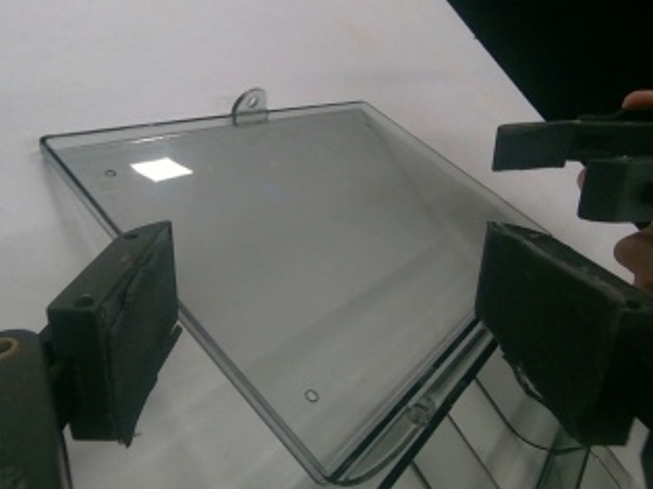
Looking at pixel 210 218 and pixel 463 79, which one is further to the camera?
pixel 463 79

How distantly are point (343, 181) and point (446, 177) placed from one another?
98mm

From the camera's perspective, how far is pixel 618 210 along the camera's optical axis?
0.17 meters

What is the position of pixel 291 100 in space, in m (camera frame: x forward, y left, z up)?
(0.230, 0.018, 0.074)

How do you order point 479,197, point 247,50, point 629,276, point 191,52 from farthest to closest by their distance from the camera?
point 629,276 > point 479,197 > point 247,50 > point 191,52

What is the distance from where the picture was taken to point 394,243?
8.64 inches

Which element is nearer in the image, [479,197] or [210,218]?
[210,218]

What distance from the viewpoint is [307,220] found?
0.19 meters

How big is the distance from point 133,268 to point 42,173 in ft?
0.26

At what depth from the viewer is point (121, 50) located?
0.17 m

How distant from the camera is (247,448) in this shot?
126 mm

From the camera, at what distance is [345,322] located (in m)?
0.17

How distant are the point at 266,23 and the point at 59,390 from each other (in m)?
0.24

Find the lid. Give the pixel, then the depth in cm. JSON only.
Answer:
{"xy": [278, 253], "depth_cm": 17.0}

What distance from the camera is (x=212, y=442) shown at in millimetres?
120

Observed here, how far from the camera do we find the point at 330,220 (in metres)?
0.20

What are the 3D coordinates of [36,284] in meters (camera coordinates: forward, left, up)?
(0.112, 0.077, -0.011)

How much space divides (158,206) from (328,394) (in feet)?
0.28
